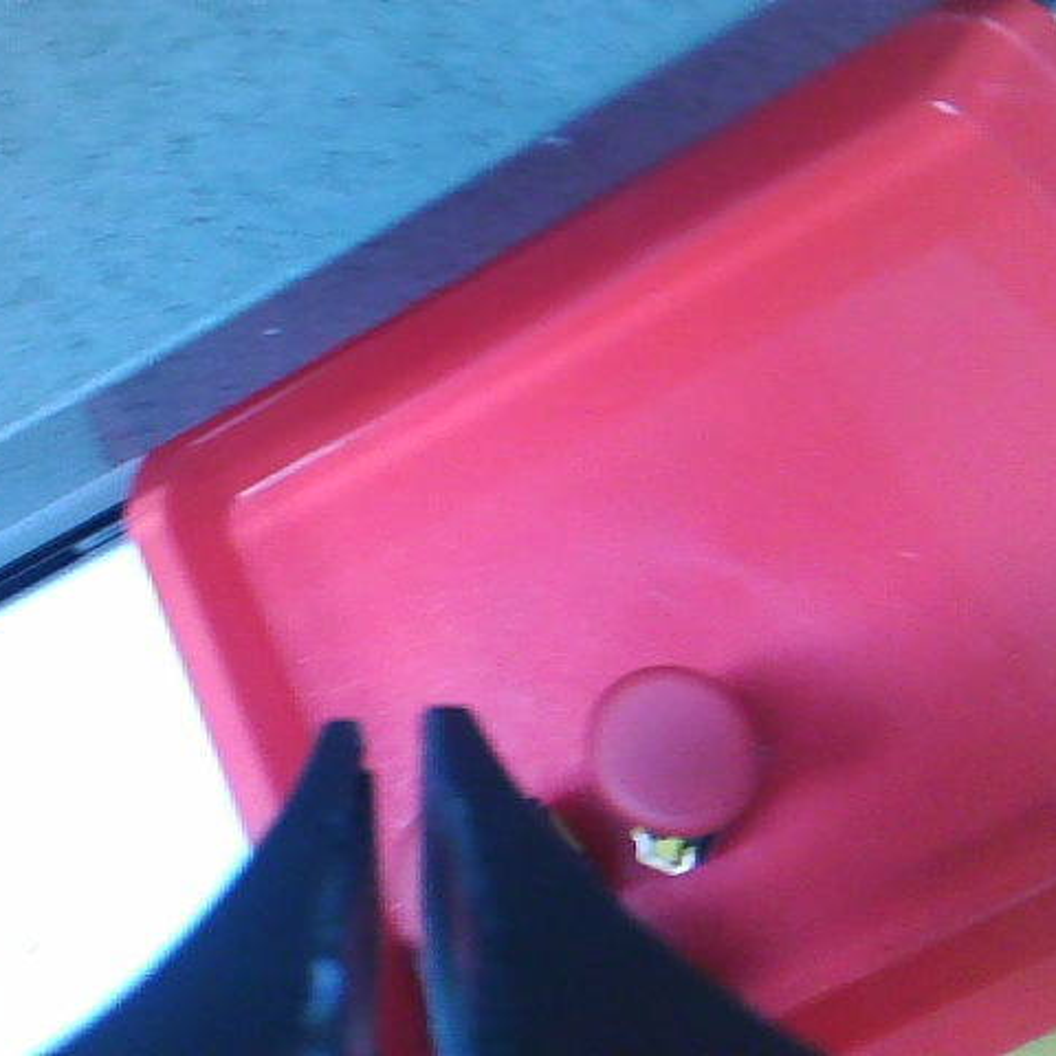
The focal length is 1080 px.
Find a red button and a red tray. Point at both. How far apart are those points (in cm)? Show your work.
Red button: at (678, 746), depth ≈ 24.1 cm
Red tray: at (920, 355), depth ≈ 33.1 cm
Gap in the image plane ≈ 13.8 cm
Depth gap = 33.1 − 24.1 = 9.0 cm
Distance = √(gap in the image plane² + depth gap²) = √(13.8² + 9.0²) = 16.5 cm
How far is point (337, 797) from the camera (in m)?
0.09
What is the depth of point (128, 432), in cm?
32.2
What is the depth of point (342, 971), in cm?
6.9
